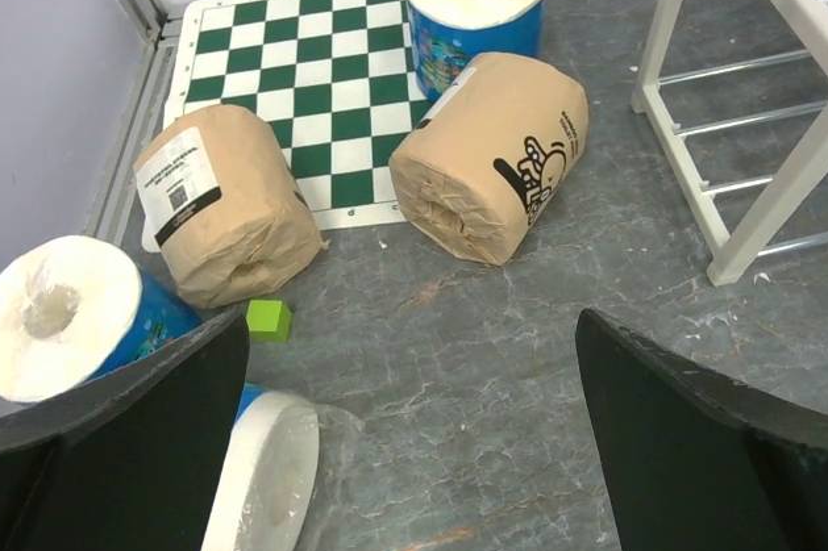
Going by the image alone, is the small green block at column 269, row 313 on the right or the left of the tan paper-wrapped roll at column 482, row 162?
left
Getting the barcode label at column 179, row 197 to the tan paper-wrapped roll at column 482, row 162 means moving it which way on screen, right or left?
right
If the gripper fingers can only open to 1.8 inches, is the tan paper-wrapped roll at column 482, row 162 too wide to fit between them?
yes
